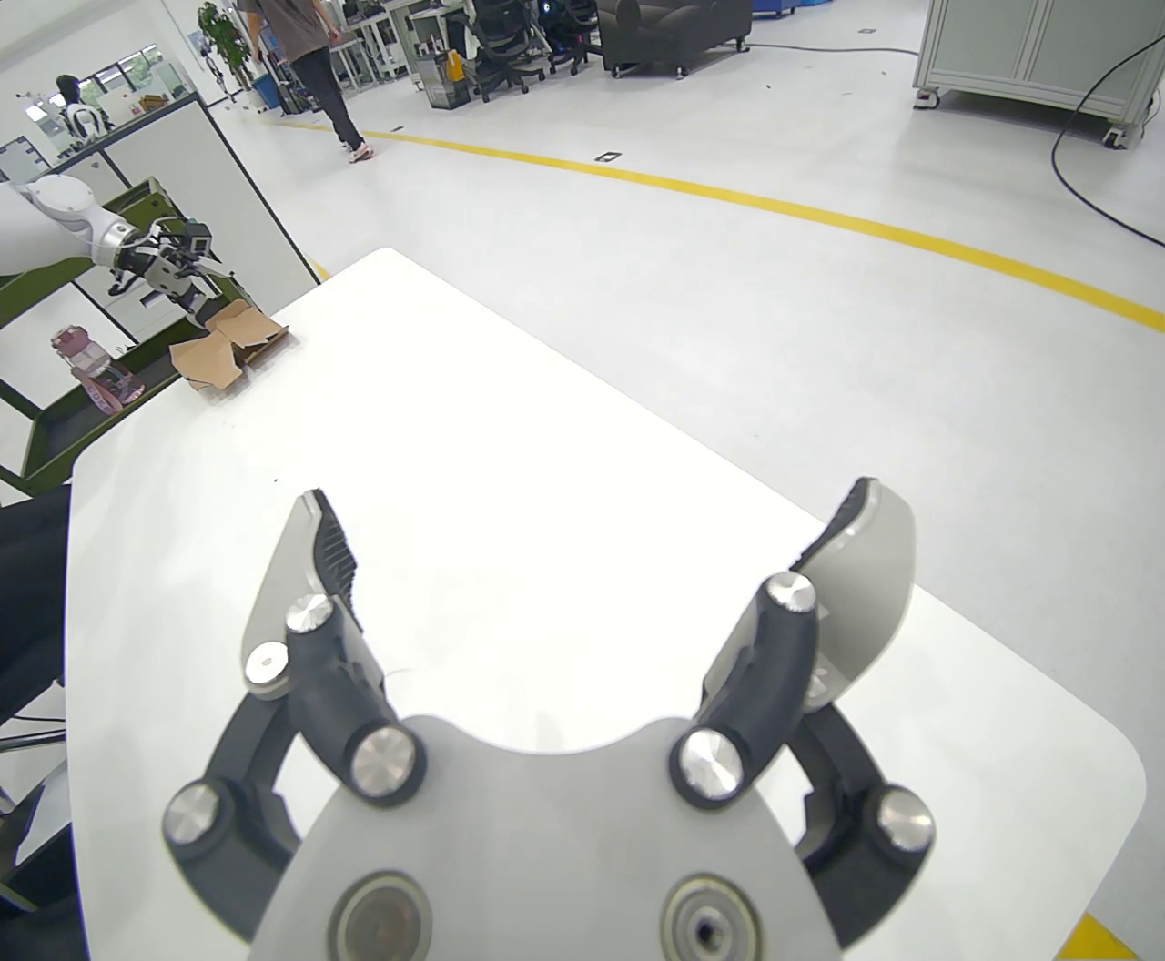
Q1. Which half of the frame is the worse place to drop a tool that must not touch the pink bottle located at (111, 385), right or left?
1) left
2) right
A1. 1

Q2. If the cardboard located at (244, 331) slid sideways at a constant speed, which way, left or right, would get it out of the photo sooner?
1) left
2) right
A2. 1

